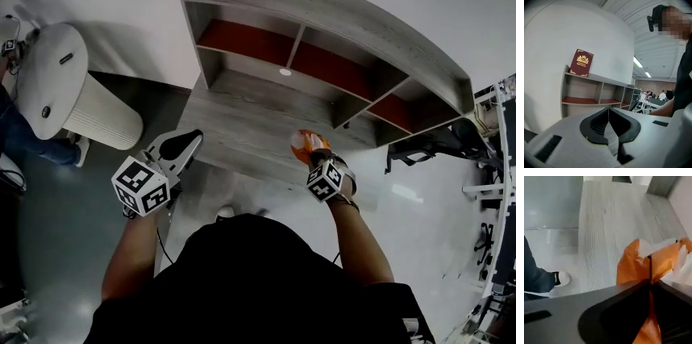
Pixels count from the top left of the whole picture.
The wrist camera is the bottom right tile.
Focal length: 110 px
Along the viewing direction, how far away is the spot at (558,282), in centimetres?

103.9 centimetres.

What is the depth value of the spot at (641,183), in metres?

0.807 metres.

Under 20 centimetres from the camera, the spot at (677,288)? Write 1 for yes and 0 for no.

1

